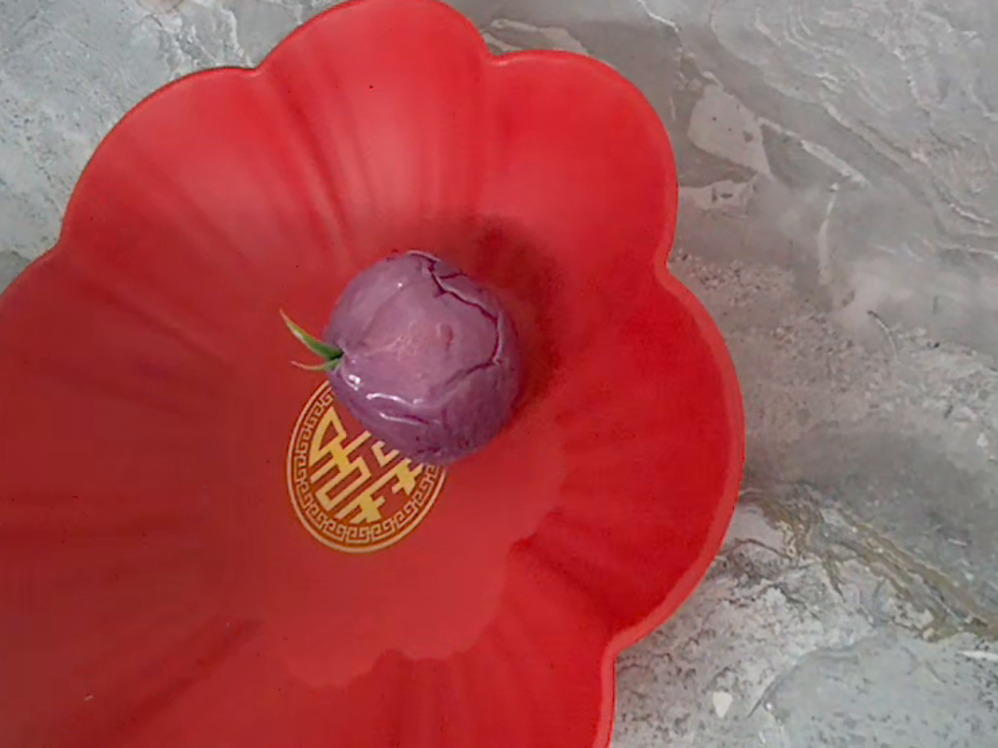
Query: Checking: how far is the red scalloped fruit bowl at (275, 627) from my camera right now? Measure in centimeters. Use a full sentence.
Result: From where the picture was taken, the red scalloped fruit bowl at (275, 627) is about 29.1 cm away.
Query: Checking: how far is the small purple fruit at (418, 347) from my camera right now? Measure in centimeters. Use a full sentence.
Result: From where the picture was taken, the small purple fruit at (418, 347) is about 24.6 cm away.
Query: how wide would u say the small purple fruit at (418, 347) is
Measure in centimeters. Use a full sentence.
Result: The small purple fruit at (418, 347) measures 5.0 cm across.
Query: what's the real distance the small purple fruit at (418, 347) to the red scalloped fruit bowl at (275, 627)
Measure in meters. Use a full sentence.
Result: The segment joining the small purple fruit at (418, 347) and the red scalloped fruit bowl at (275, 627) has a length of 0.110 m.
